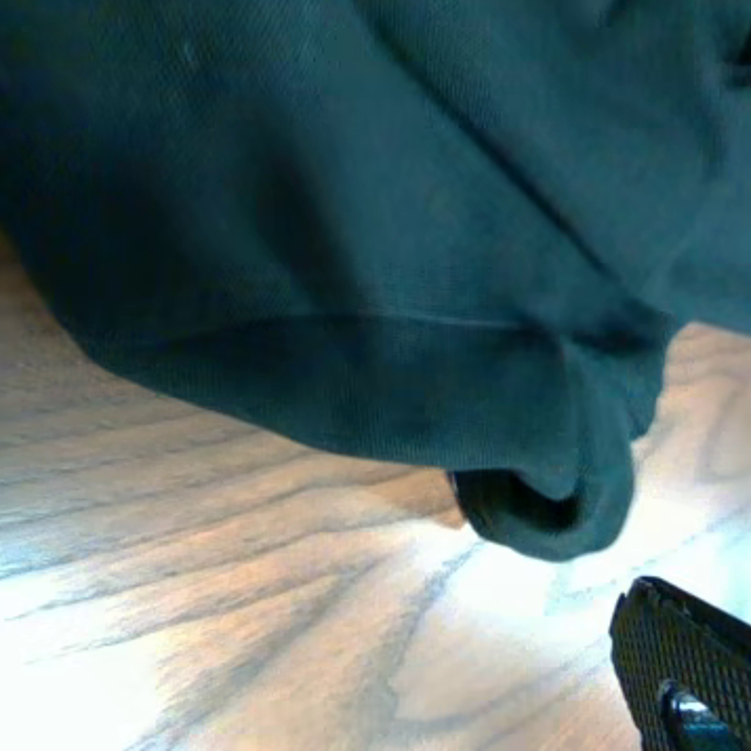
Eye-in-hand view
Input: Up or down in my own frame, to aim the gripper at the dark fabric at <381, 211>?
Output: The gripper should go up.
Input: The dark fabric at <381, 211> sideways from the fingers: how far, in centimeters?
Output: 2.0 centimeters right.
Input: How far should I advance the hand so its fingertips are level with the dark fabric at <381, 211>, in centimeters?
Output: 8.0 centimeters or so.
